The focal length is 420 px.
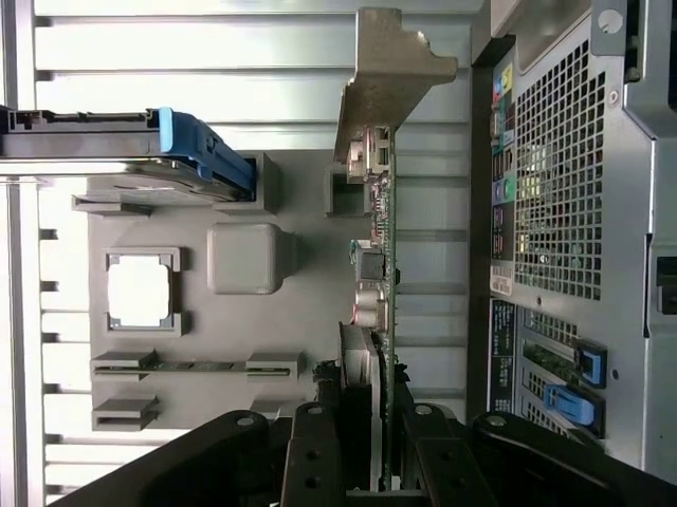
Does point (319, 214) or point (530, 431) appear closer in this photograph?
point (530, 431)

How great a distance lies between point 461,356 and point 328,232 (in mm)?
136

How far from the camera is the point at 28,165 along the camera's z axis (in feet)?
0.524

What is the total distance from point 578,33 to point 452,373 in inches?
9.01

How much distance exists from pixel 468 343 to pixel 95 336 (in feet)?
0.906

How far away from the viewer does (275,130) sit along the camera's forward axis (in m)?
0.311

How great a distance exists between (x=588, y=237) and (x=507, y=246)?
0.286 feet

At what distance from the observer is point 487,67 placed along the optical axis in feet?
0.935

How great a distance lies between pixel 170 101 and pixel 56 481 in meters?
0.312

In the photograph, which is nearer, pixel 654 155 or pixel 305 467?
pixel 305 467

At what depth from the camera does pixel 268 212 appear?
287mm

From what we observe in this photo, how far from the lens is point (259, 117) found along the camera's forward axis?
1.018ft

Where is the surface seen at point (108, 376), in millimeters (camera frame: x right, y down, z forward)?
(-160, 82, 288)

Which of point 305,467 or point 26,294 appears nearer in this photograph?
point 305,467

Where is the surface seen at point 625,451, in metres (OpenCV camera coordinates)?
(0.106, 0.071, 0.151)

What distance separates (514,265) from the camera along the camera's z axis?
252mm

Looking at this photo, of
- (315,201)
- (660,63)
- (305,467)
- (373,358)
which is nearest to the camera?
(305,467)

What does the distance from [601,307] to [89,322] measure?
33.7 cm

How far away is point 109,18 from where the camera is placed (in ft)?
1.025

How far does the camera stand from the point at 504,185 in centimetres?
27.0

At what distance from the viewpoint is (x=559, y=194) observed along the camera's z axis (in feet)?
0.661

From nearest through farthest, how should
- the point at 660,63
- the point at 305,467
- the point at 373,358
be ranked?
1. the point at 305,467
2. the point at 373,358
3. the point at 660,63

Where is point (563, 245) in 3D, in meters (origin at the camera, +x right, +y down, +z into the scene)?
(0.108, -0.006, 0.197)
